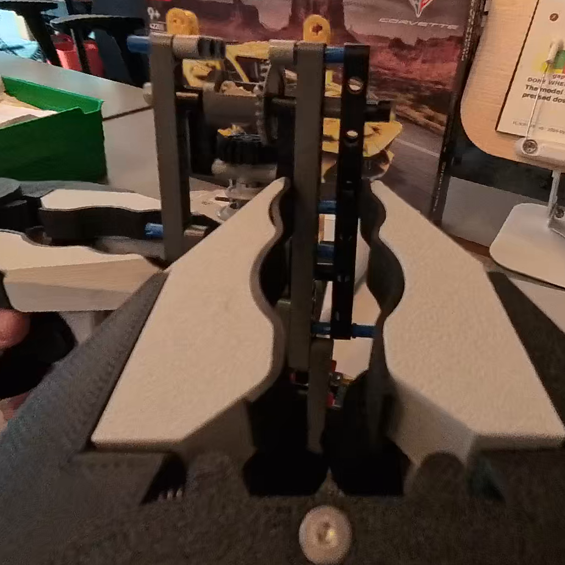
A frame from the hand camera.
In camera coordinates, the set box near (406,71) has a depth of thirty-eight centimetres.
The z-distance from the camera to the point at (250,400) is seven centimetres.
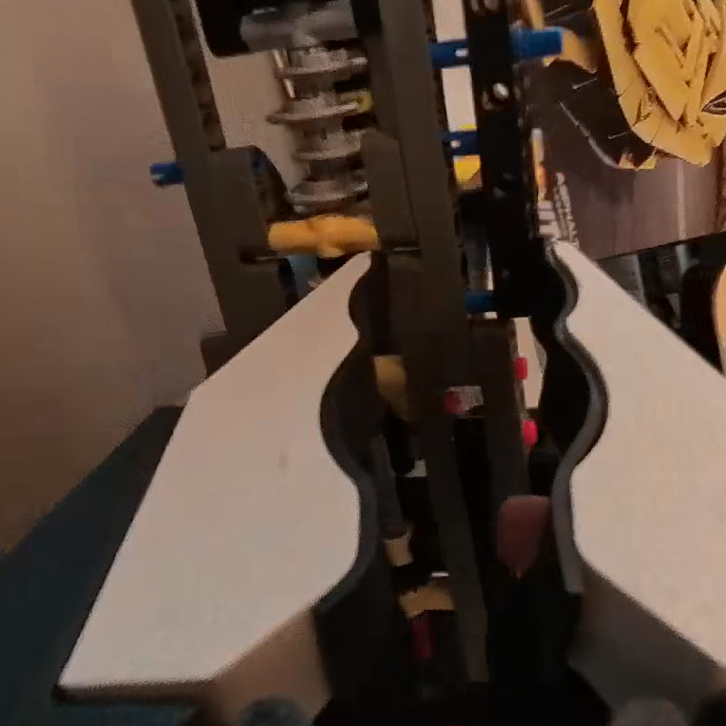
In camera coordinates, the point at (279,629) has a depth of seven centimetres.
The z-distance from the camera to the assembly near (402,24) is twelve centimetres.
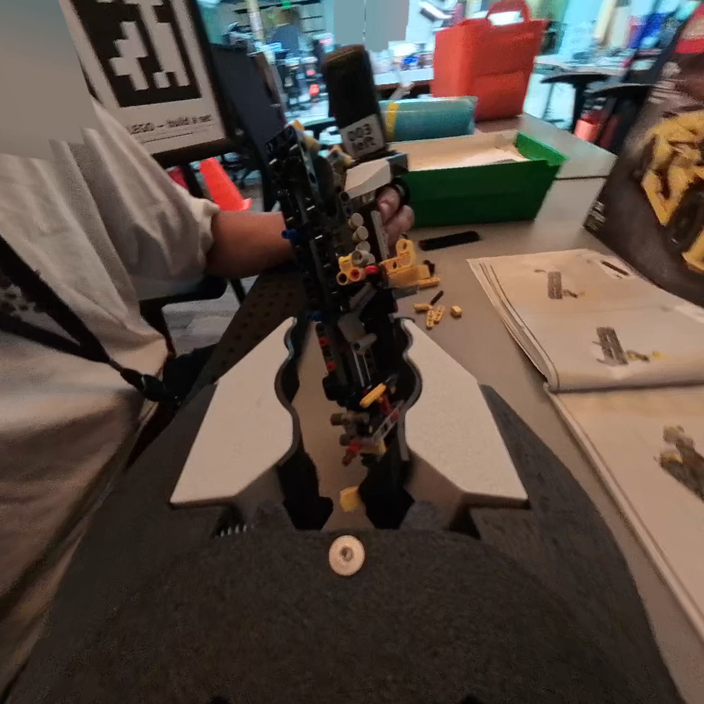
In camera coordinates, the green bin near (479,186) has a depth of fifty-one centimetres.
The z-distance from the camera to the open booklet near (594,320) is thirty-four centimetres.
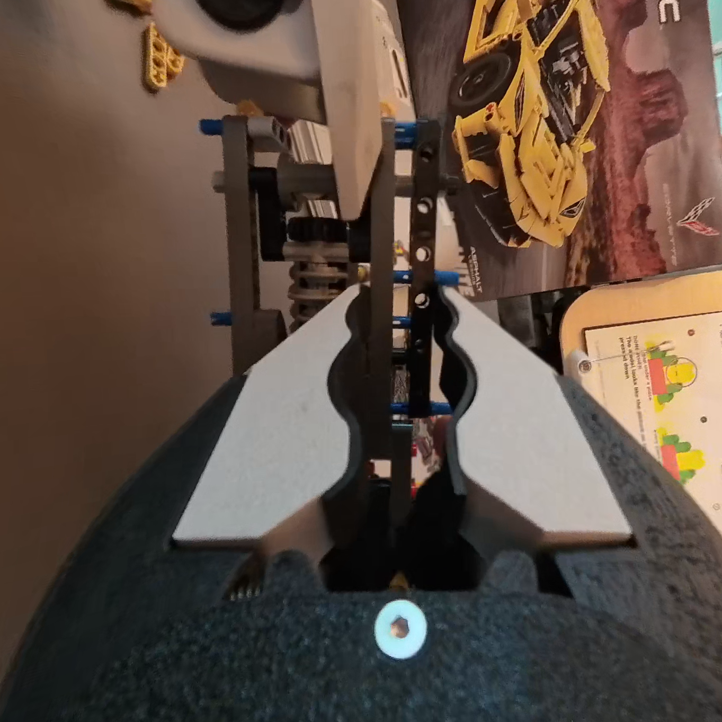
In camera coordinates, the point at (489,269) has a depth of forty-three centimetres.
The z-distance from the camera to the wooden board near (684,301) is thirty-nine centimetres.
